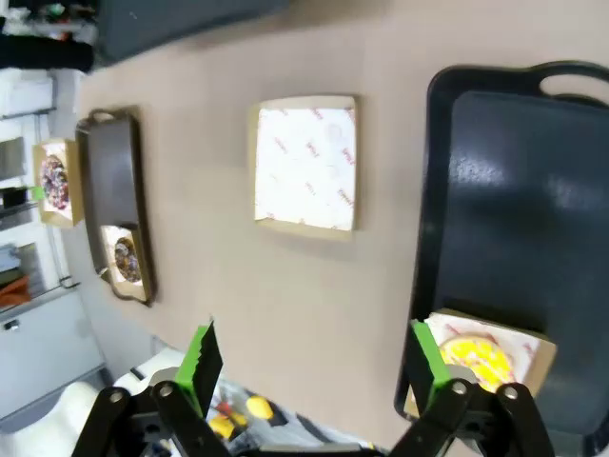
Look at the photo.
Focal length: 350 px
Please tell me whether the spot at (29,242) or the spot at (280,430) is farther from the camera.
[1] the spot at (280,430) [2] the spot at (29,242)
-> 2
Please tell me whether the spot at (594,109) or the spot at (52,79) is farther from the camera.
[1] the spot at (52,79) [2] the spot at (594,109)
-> 1
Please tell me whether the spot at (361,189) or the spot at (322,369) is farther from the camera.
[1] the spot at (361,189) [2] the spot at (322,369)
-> 2
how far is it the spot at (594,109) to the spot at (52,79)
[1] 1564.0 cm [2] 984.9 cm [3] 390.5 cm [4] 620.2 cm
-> 3
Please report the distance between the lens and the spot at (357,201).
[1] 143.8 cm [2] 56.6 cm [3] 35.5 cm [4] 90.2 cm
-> 3
